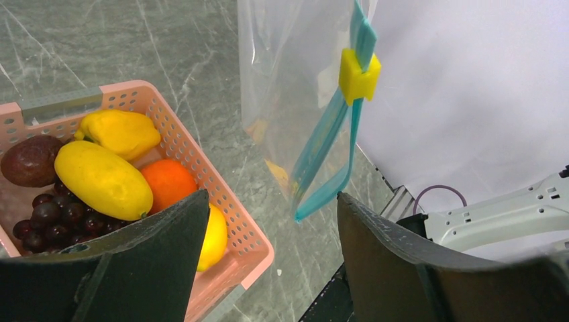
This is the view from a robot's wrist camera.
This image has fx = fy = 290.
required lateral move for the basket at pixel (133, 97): left
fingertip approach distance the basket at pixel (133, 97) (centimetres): 23
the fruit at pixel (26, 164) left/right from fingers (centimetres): 26 left
